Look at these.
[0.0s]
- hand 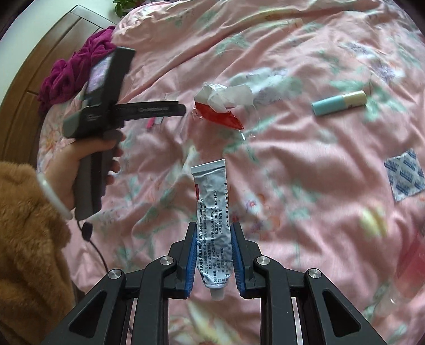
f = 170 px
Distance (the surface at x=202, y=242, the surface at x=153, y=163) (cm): 18
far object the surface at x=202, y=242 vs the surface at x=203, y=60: surface at x=203, y=60
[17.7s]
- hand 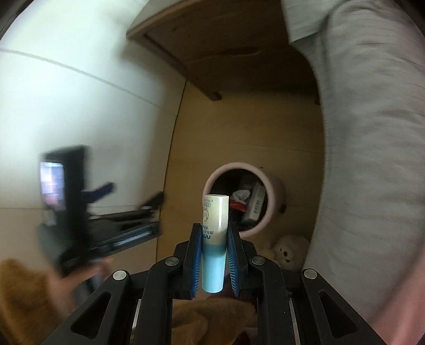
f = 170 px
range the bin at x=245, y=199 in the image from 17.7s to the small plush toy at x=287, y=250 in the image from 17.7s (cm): 21
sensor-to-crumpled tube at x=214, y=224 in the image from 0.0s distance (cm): 11
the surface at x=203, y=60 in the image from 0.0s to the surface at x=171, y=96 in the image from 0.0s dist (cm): 9
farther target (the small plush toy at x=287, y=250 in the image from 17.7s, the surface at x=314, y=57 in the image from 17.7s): small plush toy at x=287, y=250 in the image from 17.7s
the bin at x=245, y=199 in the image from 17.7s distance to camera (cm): 48
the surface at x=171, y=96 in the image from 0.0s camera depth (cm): 28
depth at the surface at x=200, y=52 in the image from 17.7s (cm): 37
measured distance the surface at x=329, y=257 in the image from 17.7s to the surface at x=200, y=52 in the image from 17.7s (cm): 50
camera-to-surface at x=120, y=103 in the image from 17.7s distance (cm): 52
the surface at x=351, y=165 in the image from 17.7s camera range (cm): 13
